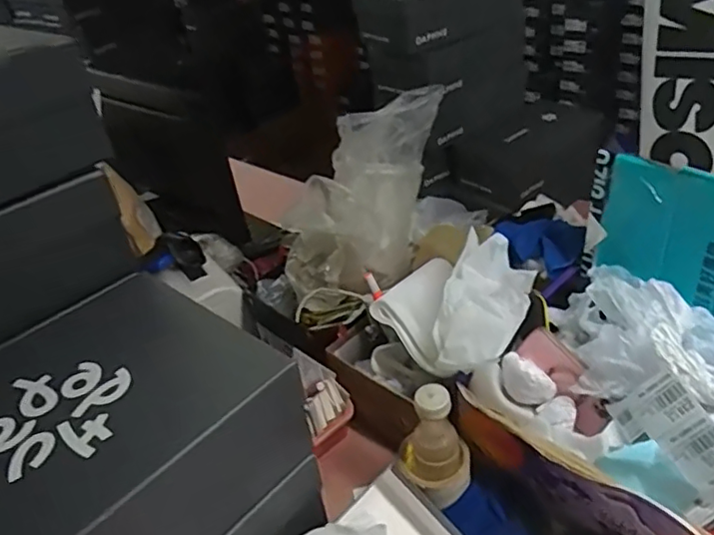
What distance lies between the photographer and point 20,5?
4.908 feet

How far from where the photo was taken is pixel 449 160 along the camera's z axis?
4.012 feet

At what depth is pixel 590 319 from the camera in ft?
2.385

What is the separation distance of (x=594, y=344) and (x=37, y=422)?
0.576 m

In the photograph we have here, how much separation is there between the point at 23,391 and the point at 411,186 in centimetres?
65.0

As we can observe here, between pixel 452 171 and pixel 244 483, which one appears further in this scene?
pixel 452 171

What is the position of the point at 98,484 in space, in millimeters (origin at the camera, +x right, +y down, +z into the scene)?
(-179, 151, 427)

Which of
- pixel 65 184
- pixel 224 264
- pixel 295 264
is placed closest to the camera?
pixel 65 184

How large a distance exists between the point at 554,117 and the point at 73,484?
3.846 ft

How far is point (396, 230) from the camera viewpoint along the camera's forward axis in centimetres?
96.5

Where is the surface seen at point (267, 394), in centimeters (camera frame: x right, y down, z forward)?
(-7.4, 10.6, 50.0)

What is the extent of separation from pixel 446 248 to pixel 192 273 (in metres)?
0.443

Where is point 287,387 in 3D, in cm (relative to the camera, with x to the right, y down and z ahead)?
(-5.9, 10.3, 51.5)

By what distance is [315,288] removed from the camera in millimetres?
964

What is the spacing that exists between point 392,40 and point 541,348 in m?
0.675

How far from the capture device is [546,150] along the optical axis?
1.281 metres

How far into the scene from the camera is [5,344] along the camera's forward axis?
549mm

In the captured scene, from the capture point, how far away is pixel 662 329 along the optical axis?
0.633m

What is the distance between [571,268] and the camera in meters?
0.880

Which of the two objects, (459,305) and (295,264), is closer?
(459,305)

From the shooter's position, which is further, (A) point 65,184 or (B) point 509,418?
(B) point 509,418

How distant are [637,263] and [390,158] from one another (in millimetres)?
401

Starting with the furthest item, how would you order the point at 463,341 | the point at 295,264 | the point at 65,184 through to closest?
the point at 295,264, the point at 463,341, the point at 65,184
